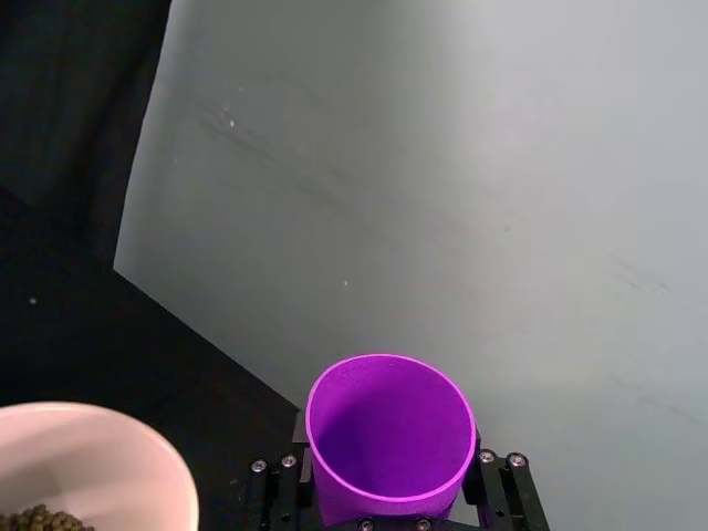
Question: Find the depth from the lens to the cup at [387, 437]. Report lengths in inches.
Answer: Its depth is about 6.6in.

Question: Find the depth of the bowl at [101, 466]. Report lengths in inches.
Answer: Its depth is about 9.9in.

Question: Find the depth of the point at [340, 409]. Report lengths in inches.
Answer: Its depth is about 6.4in.

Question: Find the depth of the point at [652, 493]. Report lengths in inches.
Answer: Its depth is about 24.6in.

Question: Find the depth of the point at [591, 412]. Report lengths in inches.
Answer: Its depth is about 25.1in.

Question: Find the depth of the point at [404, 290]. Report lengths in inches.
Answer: Its depth is about 28.0in.

